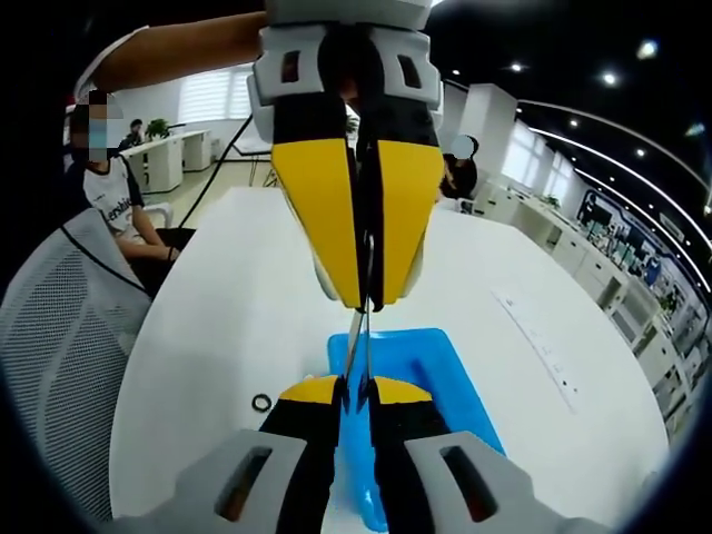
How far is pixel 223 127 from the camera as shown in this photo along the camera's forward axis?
3.135m

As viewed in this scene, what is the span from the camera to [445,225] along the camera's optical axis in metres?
0.659

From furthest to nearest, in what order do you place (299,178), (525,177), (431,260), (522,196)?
(525,177)
(522,196)
(431,260)
(299,178)

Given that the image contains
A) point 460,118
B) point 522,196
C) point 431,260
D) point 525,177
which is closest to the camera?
point 431,260

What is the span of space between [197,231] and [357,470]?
1.493ft

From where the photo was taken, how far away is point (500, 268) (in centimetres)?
51.0

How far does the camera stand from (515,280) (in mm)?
477

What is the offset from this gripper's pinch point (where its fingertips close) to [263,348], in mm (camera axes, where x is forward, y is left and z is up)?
(101, 106, -20)

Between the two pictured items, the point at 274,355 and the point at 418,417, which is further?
the point at 274,355

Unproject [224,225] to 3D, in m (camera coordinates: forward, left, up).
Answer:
(0.411, 0.270, 0.094)

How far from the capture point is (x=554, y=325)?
0.362m

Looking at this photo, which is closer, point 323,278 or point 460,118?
point 323,278

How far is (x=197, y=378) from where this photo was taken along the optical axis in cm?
17.3

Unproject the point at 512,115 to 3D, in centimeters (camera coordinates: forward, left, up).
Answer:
(299.7, -291.3, 298.3)

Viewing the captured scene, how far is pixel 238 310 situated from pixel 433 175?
0.269m

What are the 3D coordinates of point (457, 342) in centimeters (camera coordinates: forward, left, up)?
(29.1, -13.5, -9.5)

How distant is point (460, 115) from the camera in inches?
138.31

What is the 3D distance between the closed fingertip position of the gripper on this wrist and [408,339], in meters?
0.107

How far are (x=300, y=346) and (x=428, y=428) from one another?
20.1 cm

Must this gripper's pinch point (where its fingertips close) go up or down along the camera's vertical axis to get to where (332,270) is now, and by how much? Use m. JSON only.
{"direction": "up", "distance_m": 0.062}

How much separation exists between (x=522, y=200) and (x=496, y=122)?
1979mm

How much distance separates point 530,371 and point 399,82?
37.8 cm

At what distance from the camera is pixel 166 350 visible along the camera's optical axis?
0.181 meters

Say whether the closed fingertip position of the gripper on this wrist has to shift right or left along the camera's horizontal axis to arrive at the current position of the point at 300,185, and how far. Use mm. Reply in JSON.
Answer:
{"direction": "left", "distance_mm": 19}

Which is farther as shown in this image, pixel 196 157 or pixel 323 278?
pixel 196 157

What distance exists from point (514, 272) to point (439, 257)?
238 millimetres

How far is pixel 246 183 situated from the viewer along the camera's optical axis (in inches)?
111.71
